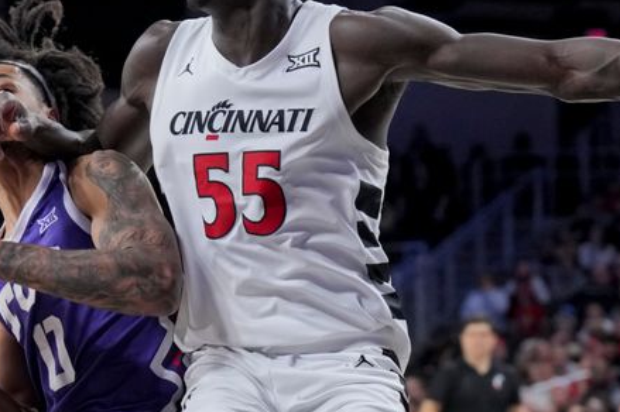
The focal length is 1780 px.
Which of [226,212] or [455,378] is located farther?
[455,378]

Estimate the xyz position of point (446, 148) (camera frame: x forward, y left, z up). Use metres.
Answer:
(25.27, -1.95, 0.81)

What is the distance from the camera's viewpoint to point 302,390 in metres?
4.42

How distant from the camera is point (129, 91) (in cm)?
492

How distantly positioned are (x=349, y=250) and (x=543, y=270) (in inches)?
680

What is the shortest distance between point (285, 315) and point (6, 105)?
0.96 metres

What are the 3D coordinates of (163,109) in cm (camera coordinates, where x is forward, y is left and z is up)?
(472, 39, 26)

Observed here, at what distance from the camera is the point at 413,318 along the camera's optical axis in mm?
21346

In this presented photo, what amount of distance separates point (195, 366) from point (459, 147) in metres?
23.8

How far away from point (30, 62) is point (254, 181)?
107cm

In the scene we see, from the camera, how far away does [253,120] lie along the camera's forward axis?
180 inches

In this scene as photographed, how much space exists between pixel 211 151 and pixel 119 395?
0.76 m

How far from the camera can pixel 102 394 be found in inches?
191

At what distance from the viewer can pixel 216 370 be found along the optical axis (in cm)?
453

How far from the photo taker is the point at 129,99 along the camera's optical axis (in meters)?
4.92

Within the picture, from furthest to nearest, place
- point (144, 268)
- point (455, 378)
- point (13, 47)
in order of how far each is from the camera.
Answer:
point (455, 378), point (13, 47), point (144, 268)

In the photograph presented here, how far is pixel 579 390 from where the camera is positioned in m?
15.8

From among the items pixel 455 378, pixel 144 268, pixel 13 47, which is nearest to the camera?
pixel 144 268

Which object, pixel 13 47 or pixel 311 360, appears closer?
pixel 311 360

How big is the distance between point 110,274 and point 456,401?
281 inches

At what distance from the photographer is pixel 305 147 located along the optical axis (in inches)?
178

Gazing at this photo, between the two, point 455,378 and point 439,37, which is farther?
point 455,378

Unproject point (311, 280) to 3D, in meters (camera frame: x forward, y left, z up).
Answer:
(4.49, 0.00, -0.19)
